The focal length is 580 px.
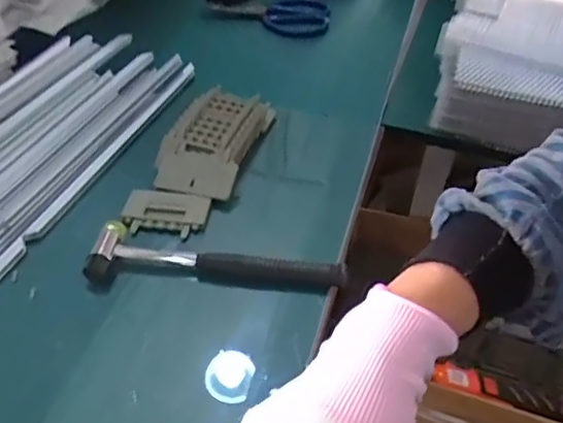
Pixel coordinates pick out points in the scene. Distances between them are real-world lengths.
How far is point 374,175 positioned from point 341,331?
1008 millimetres

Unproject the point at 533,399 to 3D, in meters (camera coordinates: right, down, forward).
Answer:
(0.314, 0.235, 0.723)

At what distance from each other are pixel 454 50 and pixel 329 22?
349mm

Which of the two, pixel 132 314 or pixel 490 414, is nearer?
pixel 490 414

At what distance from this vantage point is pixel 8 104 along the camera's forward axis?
64.6 cm

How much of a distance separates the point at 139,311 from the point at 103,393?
0.135 meters

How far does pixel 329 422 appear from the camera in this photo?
23.6 centimetres

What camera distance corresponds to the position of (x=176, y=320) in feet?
2.785

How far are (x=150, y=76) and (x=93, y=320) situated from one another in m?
0.354

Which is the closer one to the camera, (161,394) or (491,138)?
(491,138)

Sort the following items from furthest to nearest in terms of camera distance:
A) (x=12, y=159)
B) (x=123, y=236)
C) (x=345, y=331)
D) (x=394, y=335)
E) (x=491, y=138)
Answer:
1. (x=491, y=138)
2. (x=12, y=159)
3. (x=123, y=236)
4. (x=345, y=331)
5. (x=394, y=335)

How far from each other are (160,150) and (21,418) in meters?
0.461

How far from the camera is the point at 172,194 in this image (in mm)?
617

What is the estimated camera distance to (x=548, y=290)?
27.9cm

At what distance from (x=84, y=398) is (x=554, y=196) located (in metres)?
0.754

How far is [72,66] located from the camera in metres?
0.706

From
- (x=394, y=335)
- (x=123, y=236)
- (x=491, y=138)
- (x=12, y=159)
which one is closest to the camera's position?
(x=394, y=335)

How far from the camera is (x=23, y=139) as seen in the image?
2.111 ft

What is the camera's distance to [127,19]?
3.083ft

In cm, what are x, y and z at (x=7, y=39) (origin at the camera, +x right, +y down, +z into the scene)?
(-32.4, -20.3, 68.7)

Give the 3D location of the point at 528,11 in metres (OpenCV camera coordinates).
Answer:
(0.327, -0.264, 0.767)

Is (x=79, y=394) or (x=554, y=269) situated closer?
(x=554, y=269)

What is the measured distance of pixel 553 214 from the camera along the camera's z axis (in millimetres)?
281
